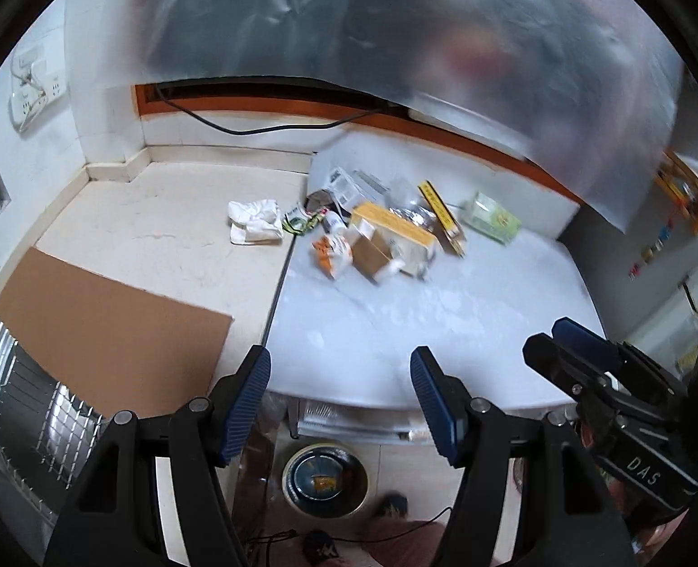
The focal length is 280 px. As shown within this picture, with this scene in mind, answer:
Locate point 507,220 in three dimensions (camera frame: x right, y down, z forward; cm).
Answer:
(30.0, -11.7, 45.9)

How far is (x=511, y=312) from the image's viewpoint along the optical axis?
38.3cm

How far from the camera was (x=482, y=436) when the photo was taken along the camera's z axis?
2.46 inches

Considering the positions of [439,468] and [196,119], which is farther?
[439,468]

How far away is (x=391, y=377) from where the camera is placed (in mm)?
288

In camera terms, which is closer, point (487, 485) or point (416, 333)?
point (487, 485)

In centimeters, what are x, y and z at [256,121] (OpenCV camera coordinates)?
(-16.3, -28.7, 41.6)

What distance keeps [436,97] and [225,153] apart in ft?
1.30

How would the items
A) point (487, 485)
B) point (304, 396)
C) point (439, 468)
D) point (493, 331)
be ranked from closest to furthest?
1. point (487, 485)
2. point (304, 396)
3. point (493, 331)
4. point (439, 468)

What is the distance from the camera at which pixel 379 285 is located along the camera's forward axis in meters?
0.36

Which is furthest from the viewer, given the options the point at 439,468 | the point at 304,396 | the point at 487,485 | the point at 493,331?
the point at 439,468

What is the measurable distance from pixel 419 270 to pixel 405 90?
27.1 centimetres

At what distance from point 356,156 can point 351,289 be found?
260 millimetres

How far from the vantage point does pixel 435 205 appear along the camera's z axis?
1.427 ft

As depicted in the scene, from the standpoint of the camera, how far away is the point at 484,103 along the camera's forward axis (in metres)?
0.33

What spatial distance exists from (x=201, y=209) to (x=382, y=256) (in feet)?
0.97

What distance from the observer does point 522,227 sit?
545 mm

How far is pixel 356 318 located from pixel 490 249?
12.06 inches

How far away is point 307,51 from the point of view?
0.954ft

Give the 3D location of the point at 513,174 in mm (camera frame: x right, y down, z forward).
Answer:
(326, -214, 454)

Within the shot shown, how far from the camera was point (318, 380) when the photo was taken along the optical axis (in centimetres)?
27.0

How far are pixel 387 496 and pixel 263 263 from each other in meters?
0.92

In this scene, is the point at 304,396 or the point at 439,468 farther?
the point at 439,468
